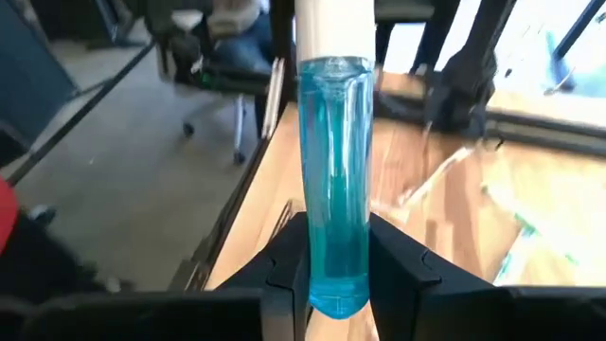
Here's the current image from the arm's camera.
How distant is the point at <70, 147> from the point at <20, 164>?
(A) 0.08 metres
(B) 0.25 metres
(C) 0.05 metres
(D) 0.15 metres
B
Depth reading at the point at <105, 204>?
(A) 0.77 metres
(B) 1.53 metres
B
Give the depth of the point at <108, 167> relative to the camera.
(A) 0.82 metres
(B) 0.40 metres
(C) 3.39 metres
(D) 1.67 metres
D
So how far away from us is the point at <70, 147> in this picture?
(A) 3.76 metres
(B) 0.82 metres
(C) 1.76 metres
C
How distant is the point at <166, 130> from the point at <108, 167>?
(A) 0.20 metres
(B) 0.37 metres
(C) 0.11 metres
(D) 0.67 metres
B
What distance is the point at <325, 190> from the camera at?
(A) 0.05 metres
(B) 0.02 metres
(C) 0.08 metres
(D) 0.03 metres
C
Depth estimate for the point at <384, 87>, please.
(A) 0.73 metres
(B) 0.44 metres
A
